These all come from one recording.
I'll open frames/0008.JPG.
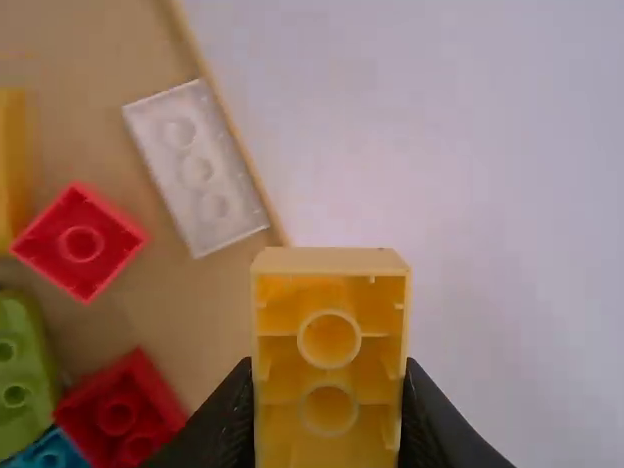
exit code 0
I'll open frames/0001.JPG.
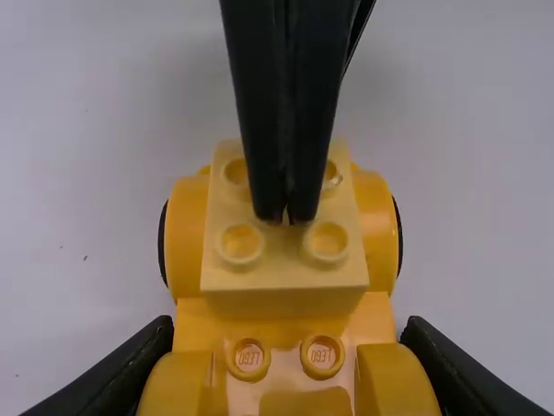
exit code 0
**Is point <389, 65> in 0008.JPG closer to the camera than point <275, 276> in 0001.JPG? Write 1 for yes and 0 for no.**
0

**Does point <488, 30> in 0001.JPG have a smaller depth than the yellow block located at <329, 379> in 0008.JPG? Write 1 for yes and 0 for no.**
0

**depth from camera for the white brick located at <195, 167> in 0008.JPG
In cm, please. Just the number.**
16

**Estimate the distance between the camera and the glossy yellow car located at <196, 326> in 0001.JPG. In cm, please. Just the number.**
8

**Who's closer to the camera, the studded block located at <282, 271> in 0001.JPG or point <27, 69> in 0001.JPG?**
studded block located at <282, 271> in 0001.JPG

